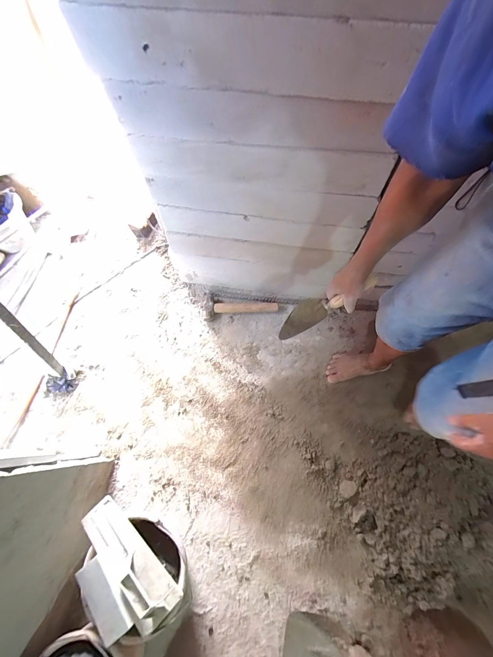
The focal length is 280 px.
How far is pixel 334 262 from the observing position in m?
0.906

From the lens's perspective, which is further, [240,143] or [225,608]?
[225,608]

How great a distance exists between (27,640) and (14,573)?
0.216m

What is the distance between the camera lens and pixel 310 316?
0.781 m

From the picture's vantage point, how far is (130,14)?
0.427 meters

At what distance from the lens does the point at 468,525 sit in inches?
31.68

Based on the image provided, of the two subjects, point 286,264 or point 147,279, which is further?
point 147,279

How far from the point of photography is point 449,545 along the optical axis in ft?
2.502

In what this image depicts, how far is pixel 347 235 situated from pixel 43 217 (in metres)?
1.089

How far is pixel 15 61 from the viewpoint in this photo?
1.881 ft

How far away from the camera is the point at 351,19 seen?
410 mm

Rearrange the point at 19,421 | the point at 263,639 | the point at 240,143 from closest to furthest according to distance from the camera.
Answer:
1. the point at 240,143
2. the point at 263,639
3. the point at 19,421

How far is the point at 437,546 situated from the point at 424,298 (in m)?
0.700

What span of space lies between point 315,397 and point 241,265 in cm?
53.7

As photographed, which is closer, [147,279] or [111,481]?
[111,481]

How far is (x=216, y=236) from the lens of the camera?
2.866ft

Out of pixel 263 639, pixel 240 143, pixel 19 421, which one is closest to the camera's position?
pixel 240 143

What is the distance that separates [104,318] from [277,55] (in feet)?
3.166

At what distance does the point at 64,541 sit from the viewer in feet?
2.373

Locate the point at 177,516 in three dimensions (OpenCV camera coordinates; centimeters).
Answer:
(-21.2, 57.6, 86.5)

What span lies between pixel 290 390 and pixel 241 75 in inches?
33.52

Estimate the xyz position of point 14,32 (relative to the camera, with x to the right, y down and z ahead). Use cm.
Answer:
(-40.1, -51.3, 48.8)

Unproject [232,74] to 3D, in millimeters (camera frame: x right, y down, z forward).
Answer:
(-25, -434, 481)
